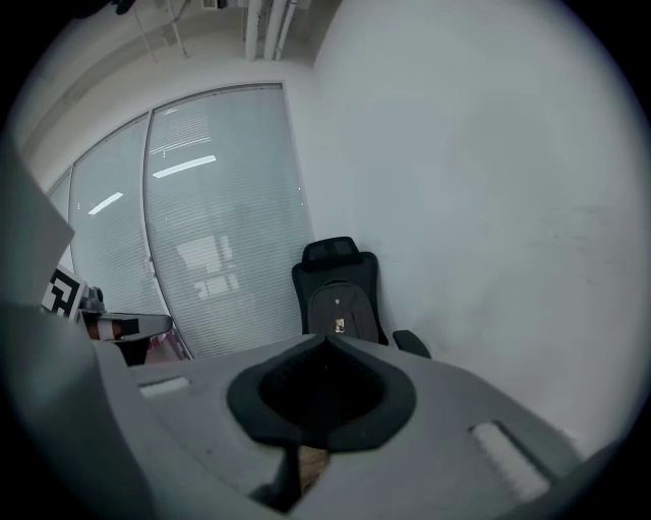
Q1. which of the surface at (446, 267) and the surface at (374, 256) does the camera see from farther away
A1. The surface at (374, 256)

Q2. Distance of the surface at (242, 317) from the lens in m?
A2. 0.90 meters

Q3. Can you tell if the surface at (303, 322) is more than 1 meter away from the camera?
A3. No

